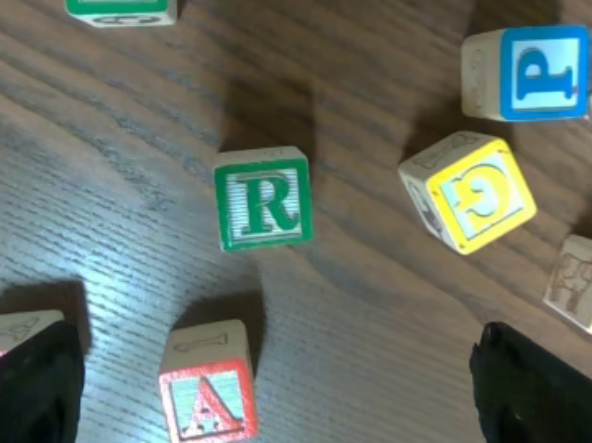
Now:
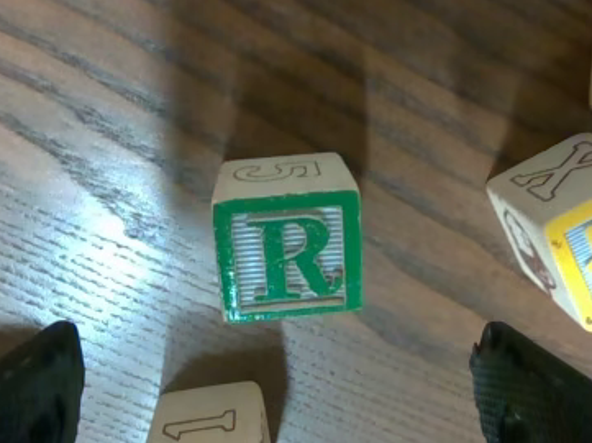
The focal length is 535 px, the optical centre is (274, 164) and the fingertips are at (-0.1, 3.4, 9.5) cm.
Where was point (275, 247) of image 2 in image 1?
[254, 197]
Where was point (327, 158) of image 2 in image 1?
[288, 148]
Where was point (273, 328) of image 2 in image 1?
[252, 276]
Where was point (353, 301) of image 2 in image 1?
[306, 234]
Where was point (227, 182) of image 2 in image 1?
[221, 160]
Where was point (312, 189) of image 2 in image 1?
[277, 158]
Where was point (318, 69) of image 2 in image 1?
[281, 90]
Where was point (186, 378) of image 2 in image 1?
[188, 317]
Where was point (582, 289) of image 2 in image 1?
[455, 224]
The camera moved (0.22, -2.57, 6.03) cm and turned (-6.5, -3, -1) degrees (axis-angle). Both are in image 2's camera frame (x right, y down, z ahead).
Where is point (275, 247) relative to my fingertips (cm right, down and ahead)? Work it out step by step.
Same point in image 1: (254, 197)
Lens distortion: small
Without the rotation = (254, 197) rotated by (6.5, 3, 1) degrees = (282, 136)
Shift in y = 136 - 247 = -111 px
Pixels from centre = 136 - 164 = -28 px
Depth = (focal length * move down - pixels from centre * move ahead) / shift = (535 * (-2.57) - (-28) * 6.03) / (-111) = (-1374.95 - (-168.84)) / (-111) = -1206.11 / (-111) = 10.9 cm
Right of the camera = (x - centre x) * depth / focal length = (275 - 274) * 10.9 / 535 = 0.0 cm
Down from the camera = (y - centre y) * depth / focal length = (247 - 164) * 10.9 / 535 = 1.7 cm
Offset = (right, down, depth) - fingertips = (0.0, 1.7, 10.9) - (-0.1, 3.4, 9.5) = (0.1, -1.7, 1.4) cm
Between the fingers? no
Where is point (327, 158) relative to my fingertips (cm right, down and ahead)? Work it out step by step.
Same point in image 1: (288, 148)
Lens distortion: small
Without the rotation = (288, 148) rotated by (6.5, 3, 1) degrees = (317, 87)
Shift in y = 87 - 158 = -71 px
Pixels from centre = 87 - 164 = -77 px
Depth = (focal length * move down - pixels from centre * move ahead) / shift = (535 * (-2.57) - (-77) * 6.03) / (-71) = (-1374.95 - (-464.31)) / (-71) = -910.64 / (-71) = 12.8 cm
Right of the camera = (x - centre x) * depth / focal length = (327 - 274) * 12.8 / 535 = 1.3 cm
Down from the camera = (y - centre y) * depth / focal length = (158 - 164) * 12.8 / 535 = -0.1 cm
Offset = (right, down, depth) - fingertips = (1.3, -0.1, 12.8) - (-0.1, 3.4, 9.5) = (1.4, -3.5, 3.3) cm
Between the fingers? no
